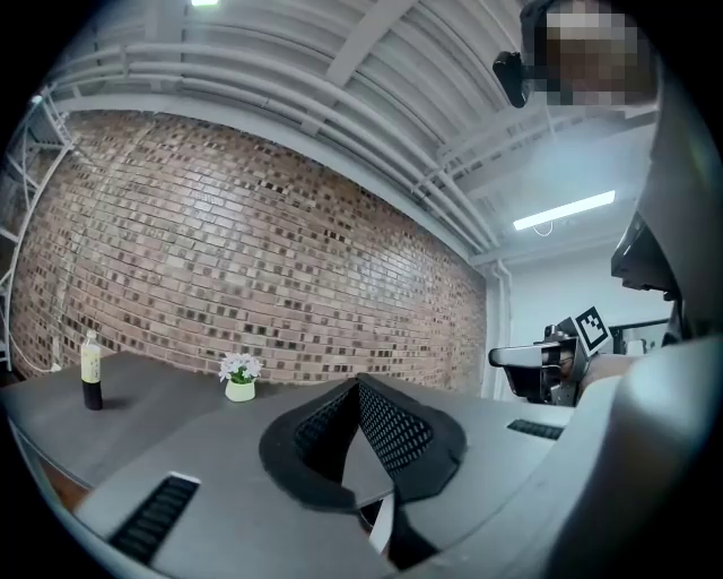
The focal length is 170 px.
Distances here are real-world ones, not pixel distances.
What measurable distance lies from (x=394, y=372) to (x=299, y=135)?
2.209 meters

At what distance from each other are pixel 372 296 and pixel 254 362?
0.917 metres

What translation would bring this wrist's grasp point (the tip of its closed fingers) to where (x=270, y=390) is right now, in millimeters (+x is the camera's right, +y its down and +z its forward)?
(-479, 485, 638)

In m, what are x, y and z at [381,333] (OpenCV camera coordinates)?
(0.161, 0.363, 1.327)

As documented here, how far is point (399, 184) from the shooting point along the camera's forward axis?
5.700 ft

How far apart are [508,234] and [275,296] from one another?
339.8 cm

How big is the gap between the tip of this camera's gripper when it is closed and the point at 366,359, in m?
1.214

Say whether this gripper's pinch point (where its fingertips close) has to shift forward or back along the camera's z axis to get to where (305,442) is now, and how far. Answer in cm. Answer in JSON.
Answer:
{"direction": "back", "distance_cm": 5.5}

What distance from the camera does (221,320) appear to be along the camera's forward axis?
0.758 metres

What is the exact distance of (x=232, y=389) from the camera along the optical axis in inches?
21.57

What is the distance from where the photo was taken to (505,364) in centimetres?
18.2

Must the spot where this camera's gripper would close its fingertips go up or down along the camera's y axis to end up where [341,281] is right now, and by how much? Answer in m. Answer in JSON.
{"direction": "up", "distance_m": 0.100}

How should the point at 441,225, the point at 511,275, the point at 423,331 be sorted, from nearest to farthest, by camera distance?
the point at 423,331 → the point at 441,225 → the point at 511,275

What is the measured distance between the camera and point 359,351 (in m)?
1.200

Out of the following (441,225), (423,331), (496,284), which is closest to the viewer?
(423,331)

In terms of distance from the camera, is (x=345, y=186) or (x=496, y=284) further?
(x=496, y=284)

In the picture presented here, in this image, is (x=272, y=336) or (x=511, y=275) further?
(x=511, y=275)

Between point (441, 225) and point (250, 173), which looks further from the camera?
point (441, 225)

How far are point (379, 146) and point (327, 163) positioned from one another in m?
0.453

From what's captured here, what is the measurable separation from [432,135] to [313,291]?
1831mm

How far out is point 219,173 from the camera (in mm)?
786

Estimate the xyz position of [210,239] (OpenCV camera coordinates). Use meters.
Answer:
(-0.850, -0.275, 0.760)

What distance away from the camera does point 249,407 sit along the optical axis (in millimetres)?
532

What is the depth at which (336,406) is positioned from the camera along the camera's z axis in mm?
81

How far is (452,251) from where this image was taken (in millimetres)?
2217

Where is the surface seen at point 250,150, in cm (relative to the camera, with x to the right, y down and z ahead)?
(-80.1, -98.9, 90.2)

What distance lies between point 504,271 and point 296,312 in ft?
9.837
